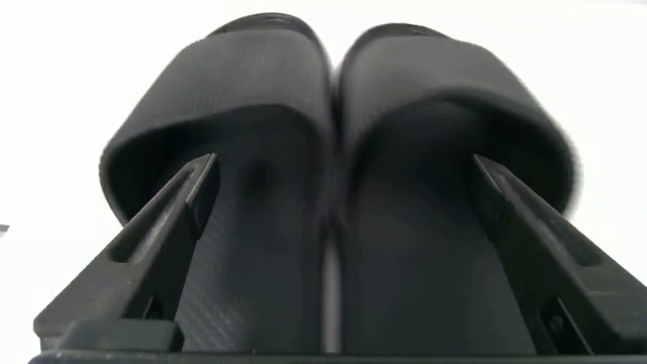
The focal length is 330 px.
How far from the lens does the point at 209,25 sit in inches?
9.17

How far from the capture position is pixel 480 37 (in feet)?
0.720

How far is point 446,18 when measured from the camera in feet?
0.721

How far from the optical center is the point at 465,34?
220 mm

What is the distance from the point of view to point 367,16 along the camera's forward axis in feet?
0.728
